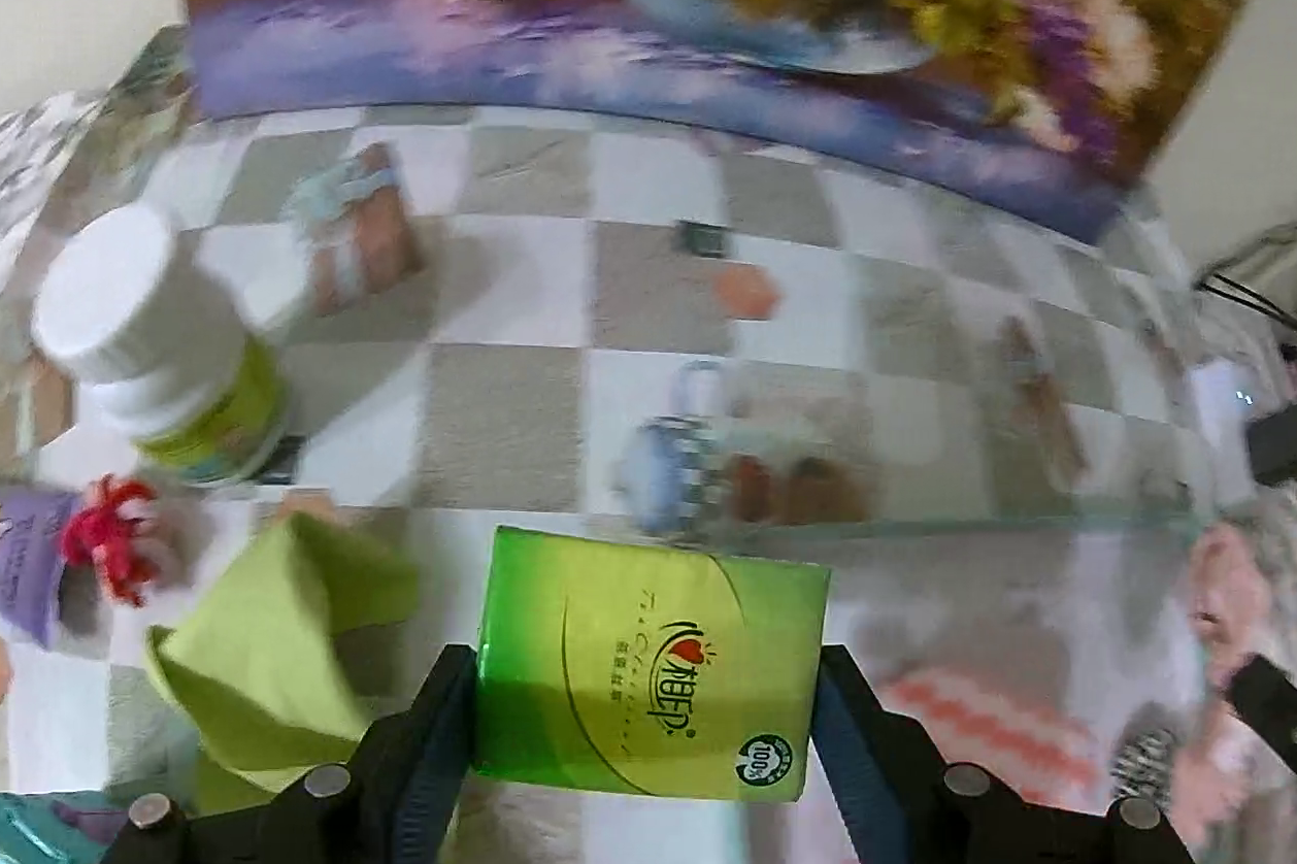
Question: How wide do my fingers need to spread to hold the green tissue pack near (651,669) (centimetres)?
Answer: 6.0

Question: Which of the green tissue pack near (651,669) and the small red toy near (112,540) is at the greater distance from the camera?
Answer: small red toy

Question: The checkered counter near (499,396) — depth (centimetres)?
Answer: 23.4

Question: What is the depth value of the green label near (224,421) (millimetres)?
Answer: 167

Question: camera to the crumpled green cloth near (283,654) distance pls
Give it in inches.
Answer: 6.3

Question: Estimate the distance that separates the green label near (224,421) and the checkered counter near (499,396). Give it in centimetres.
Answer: 10.3

